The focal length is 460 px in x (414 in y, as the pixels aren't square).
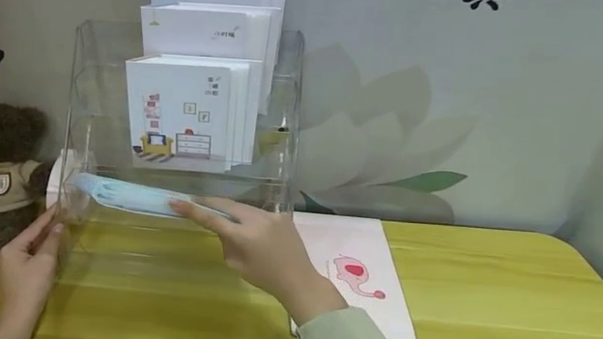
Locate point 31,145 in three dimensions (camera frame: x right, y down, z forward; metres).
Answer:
(-0.410, -0.035, 0.644)

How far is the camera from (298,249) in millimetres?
511

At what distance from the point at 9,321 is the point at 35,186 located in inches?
9.14

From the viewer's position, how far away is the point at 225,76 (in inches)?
21.01

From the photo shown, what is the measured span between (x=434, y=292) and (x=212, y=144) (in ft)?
1.167

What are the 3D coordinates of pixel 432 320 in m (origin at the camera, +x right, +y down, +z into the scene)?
(0.152, 0.201, 0.650)

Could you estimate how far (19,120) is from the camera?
0.619 meters

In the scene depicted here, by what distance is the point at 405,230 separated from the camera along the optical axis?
0.778 m

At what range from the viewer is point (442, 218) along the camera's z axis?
856 mm

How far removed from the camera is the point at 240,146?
62.6 cm

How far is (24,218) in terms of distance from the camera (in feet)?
1.981

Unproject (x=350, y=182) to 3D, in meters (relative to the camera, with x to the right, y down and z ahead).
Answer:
(0.075, 0.022, 0.798)

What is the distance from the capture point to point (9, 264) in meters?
0.492

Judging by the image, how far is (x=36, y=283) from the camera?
490 mm

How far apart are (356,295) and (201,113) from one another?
12.86 inches

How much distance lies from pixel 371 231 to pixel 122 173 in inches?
16.39
